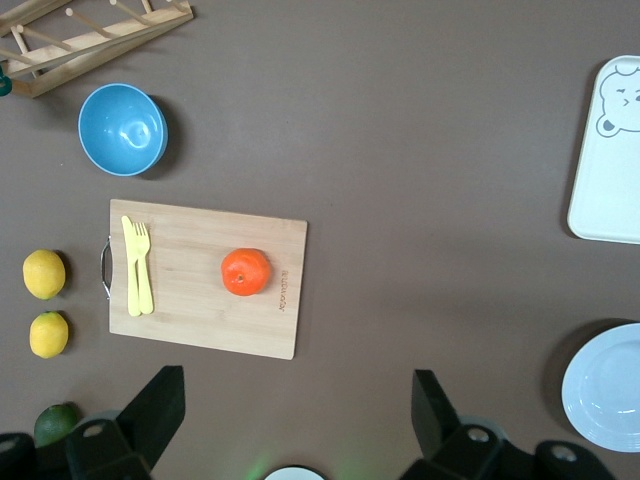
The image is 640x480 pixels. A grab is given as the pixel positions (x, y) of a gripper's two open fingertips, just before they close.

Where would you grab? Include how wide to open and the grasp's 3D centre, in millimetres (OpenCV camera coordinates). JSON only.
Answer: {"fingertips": [[228, 248], [265, 291]], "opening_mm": 90, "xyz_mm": [-120, 41, 613]}

